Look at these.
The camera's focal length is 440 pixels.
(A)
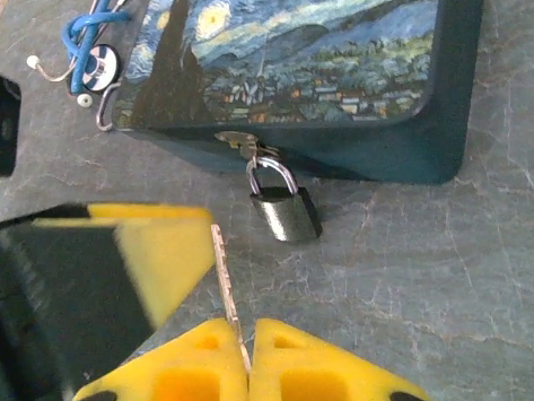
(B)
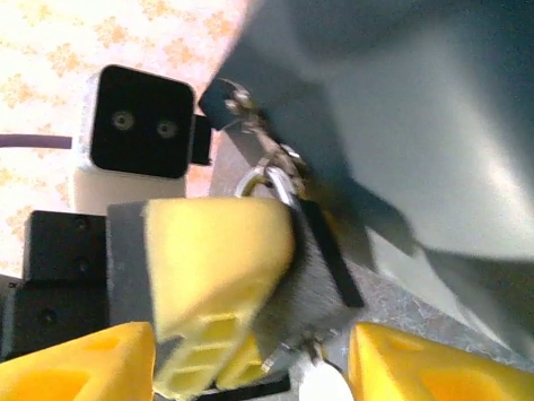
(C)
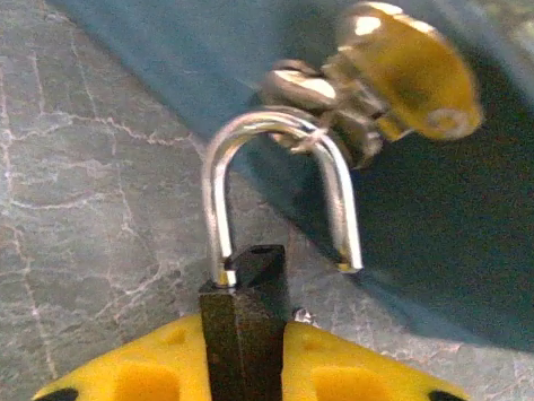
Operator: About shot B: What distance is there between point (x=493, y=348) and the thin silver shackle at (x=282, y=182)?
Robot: 14.0 cm.
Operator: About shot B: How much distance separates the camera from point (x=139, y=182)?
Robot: 17.6 cm.
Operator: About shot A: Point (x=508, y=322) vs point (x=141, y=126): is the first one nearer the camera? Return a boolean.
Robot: True
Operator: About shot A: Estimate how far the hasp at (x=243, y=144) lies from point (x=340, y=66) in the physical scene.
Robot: 6.1 cm.
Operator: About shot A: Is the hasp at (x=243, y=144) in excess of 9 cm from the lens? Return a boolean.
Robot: True
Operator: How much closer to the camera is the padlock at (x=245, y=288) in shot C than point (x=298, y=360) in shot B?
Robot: 3.5 cm.
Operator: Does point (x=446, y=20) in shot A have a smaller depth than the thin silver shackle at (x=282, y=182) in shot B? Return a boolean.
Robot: False
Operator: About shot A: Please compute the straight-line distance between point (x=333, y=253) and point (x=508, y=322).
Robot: 8.2 cm.
